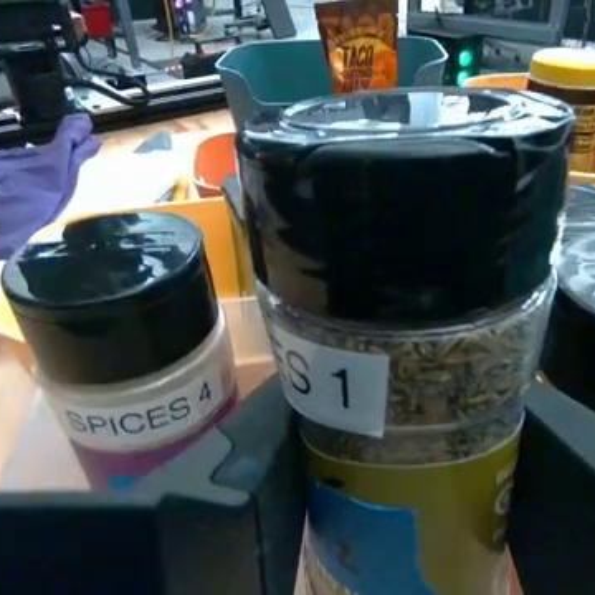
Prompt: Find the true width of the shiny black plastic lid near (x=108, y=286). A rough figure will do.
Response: Best guess: 4 centimeters.

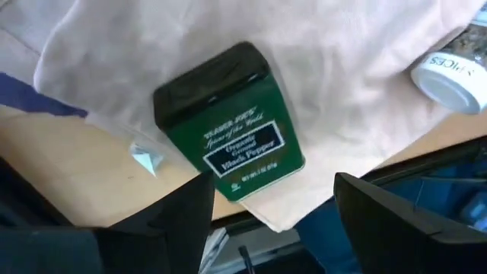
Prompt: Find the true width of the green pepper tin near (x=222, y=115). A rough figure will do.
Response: Best guess: 6 centimeters.

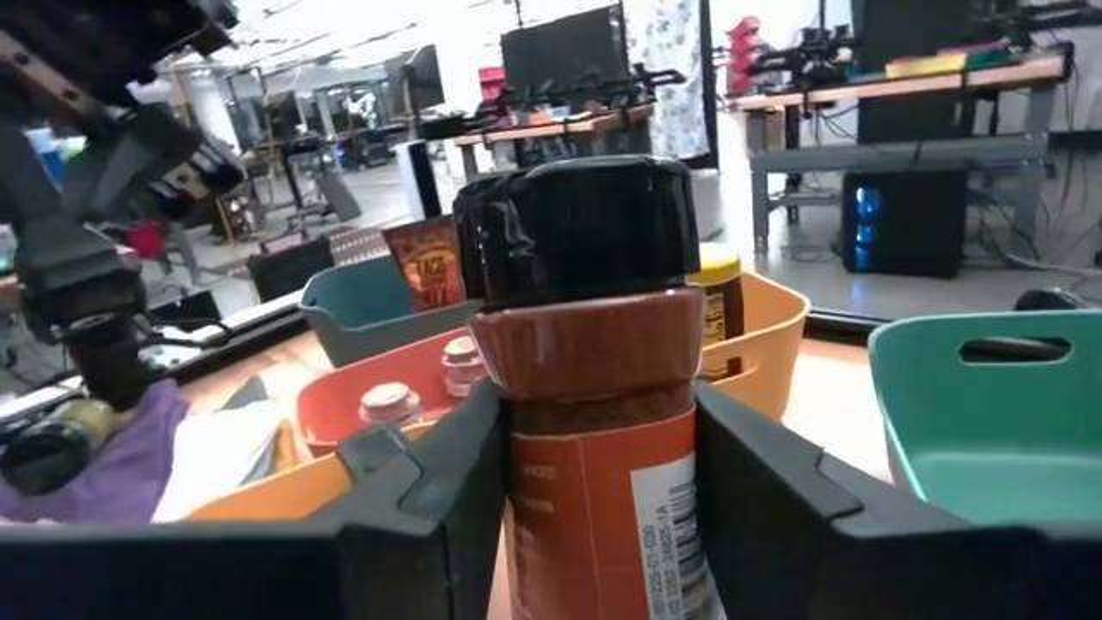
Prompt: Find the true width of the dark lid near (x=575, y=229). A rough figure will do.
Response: Best guess: 2 centimeters.

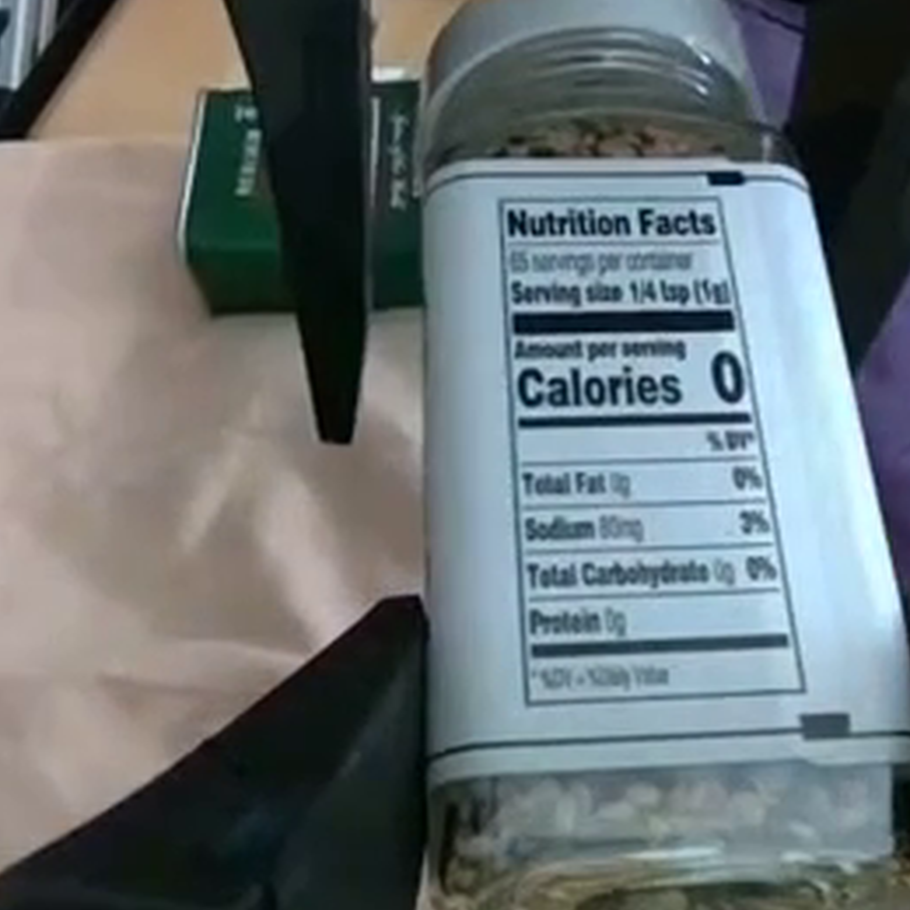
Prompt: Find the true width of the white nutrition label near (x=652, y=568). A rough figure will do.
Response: Best guess: 2 centimeters.

